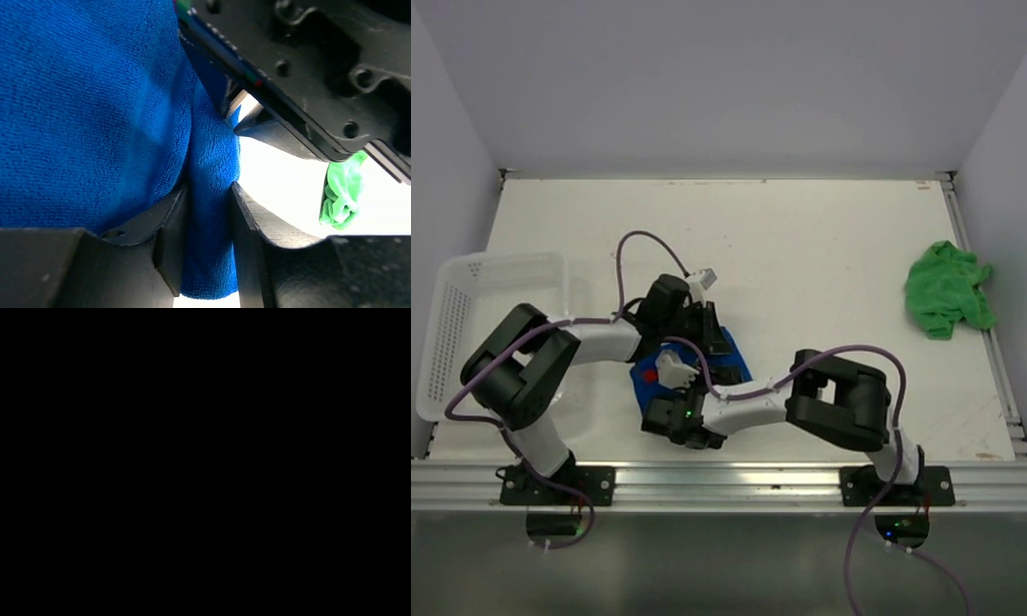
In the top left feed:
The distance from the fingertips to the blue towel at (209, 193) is 15 millimeters.
